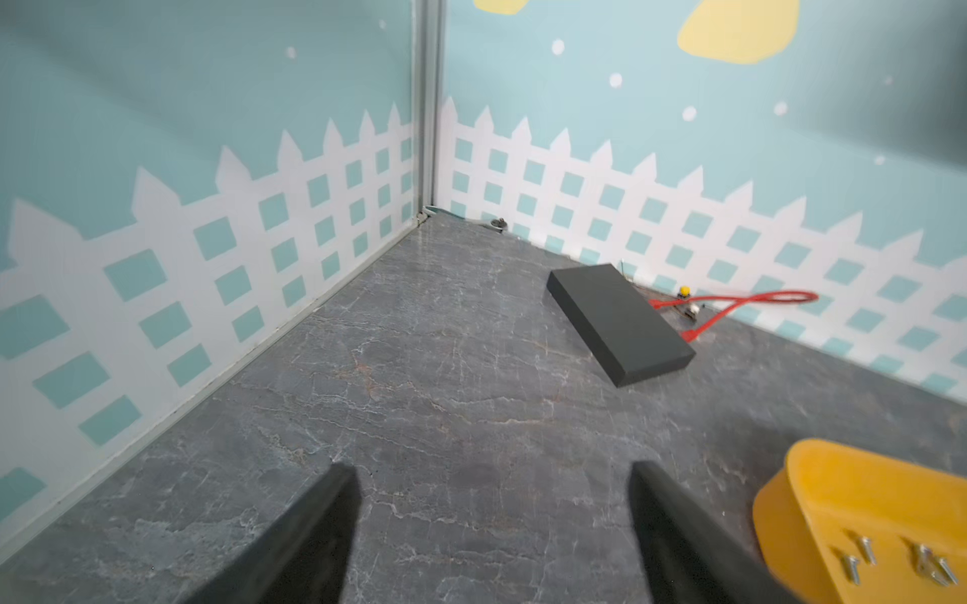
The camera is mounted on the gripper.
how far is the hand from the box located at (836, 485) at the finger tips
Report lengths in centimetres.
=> 33.6 centimeters.
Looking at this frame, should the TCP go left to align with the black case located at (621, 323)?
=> Nope.
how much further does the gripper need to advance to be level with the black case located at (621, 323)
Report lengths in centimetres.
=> 26.3 centimeters.
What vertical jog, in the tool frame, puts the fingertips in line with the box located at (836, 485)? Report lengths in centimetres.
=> Down 15.9 centimeters.
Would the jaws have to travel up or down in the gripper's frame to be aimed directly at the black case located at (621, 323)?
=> Down.
